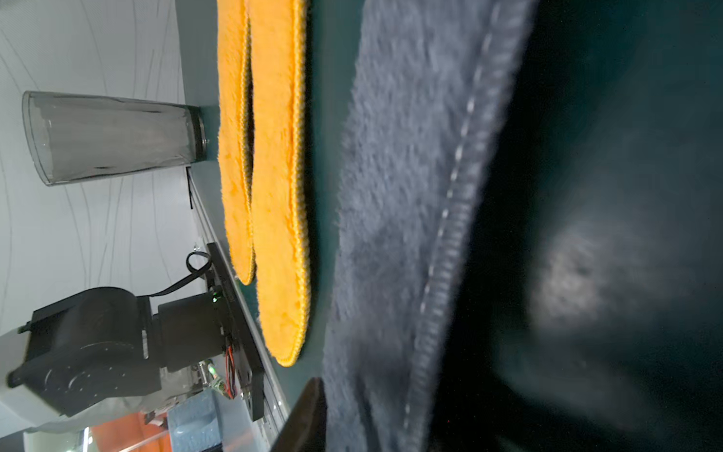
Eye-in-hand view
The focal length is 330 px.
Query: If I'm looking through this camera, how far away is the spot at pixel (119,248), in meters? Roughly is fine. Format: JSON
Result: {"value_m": 0.57}
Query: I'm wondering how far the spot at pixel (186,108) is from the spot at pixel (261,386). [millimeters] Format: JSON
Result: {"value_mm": 285}
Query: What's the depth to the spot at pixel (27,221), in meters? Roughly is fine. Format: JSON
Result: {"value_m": 0.48}
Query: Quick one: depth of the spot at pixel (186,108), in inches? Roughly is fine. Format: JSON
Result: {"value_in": 14}
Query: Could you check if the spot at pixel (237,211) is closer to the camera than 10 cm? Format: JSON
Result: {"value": false}
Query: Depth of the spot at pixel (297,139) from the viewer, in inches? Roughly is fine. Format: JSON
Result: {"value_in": 5}
